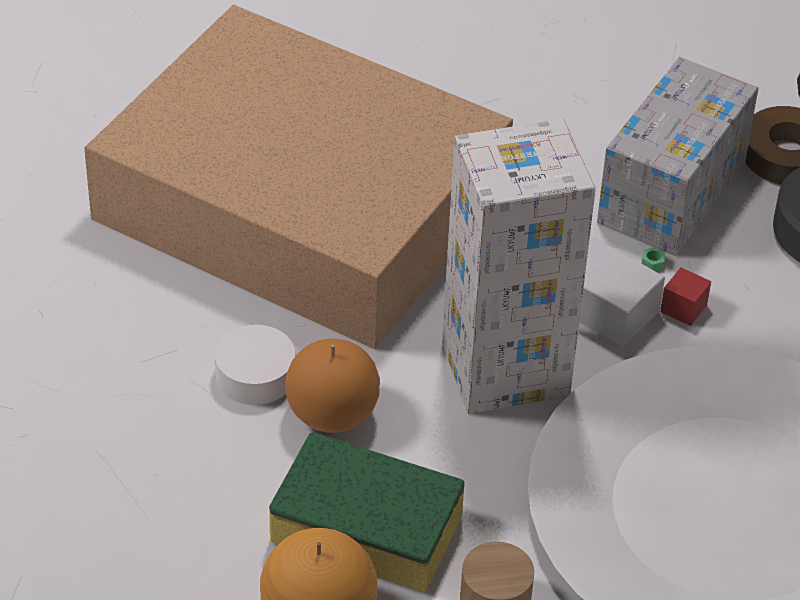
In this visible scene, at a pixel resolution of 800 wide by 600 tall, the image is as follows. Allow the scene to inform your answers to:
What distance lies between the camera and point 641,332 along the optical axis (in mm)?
1646

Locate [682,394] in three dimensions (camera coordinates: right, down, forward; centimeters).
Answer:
(19.5, 6.5, 159.4)

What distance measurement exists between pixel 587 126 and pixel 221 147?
307mm

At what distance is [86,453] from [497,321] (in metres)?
0.290

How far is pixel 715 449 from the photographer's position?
1567 millimetres

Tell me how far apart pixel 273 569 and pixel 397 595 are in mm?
99

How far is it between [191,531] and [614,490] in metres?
0.282

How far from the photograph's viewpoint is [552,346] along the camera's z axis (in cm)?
155.9

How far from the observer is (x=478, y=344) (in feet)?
5.046

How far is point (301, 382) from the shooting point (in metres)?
1.539

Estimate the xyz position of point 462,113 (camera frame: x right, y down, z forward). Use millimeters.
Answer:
(46, -136, 1693)

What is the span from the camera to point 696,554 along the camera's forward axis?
59.24 inches

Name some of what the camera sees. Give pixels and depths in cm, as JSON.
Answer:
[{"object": "cube", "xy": [685, 296], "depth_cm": 163.7}]

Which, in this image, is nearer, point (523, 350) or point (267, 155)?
point (523, 350)

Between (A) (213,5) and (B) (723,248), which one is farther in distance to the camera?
(A) (213,5)

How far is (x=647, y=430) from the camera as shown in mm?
1576

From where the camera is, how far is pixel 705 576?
1.493 metres

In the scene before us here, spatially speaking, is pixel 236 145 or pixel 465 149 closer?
pixel 465 149
